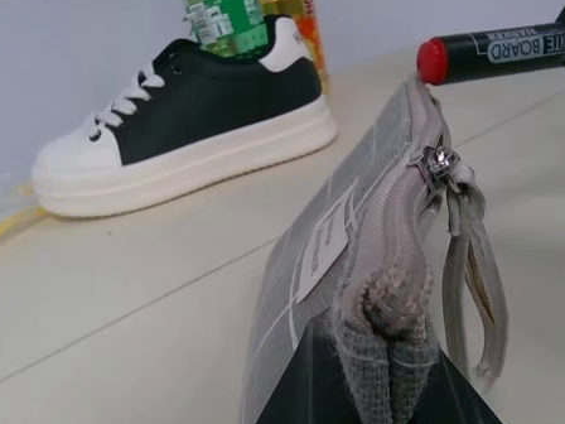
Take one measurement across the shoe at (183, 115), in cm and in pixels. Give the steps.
Physical size ≈ 24.6 cm
Endpoints: (35, 165), (316, 72)
Size in the image = √((316 − 35)² + (165 − 72)²) = 296 px
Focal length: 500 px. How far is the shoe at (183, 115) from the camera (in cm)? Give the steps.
Distance = focal length × physical size ÷ size in the image = 500 × 24.6 ÷ 296 = 41.6 cm
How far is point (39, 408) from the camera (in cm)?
21.9
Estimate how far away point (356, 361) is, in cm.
6.4
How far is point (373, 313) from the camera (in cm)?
6.5
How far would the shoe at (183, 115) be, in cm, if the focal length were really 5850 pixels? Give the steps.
Distance = focal length × physical size ÷ size in the image = 5850 × 24.6 ÷ 296 = 486.2 cm
